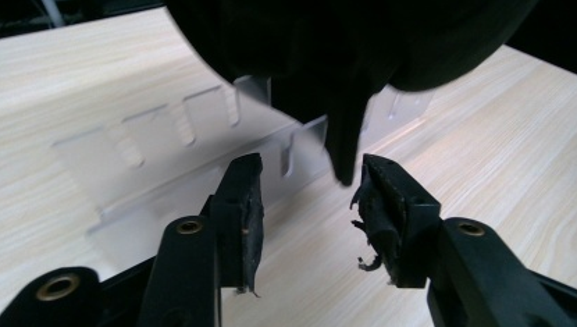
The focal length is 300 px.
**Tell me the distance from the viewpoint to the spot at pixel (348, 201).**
0.239 meters

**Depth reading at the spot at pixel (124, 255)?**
0.145 meters

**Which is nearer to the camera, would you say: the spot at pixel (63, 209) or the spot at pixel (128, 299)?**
the spot at pixel (128, 299)

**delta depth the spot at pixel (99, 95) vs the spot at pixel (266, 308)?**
0.123 meters

